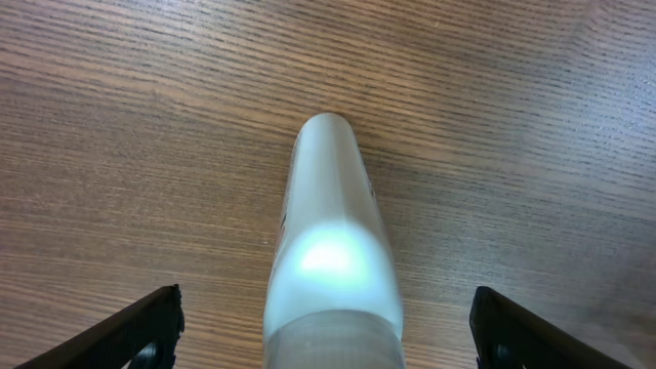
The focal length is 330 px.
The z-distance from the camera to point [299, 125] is 15 centimeters.
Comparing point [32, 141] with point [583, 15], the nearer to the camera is point [583, 15].
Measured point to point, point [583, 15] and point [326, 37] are 10 centimeters apart.
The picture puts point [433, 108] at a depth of 15 centimeters.
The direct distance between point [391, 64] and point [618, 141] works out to 12 centimeters.
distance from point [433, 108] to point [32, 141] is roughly 18 centimeters
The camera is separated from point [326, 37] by 13 centimeters.
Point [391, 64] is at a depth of 14 centimeters.
